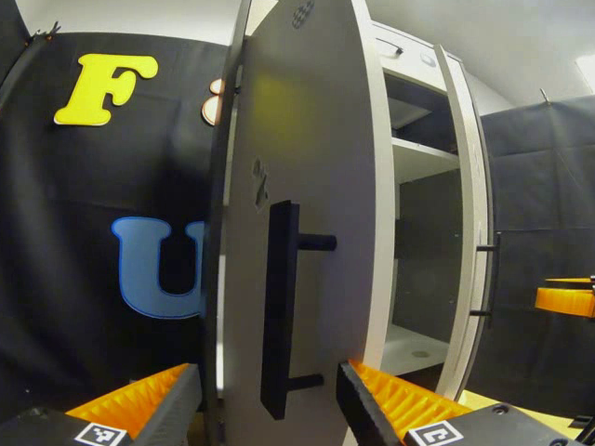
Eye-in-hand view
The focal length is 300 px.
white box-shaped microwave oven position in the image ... no white box-shaped microwave oven visible
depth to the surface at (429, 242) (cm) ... 68
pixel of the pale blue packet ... not found
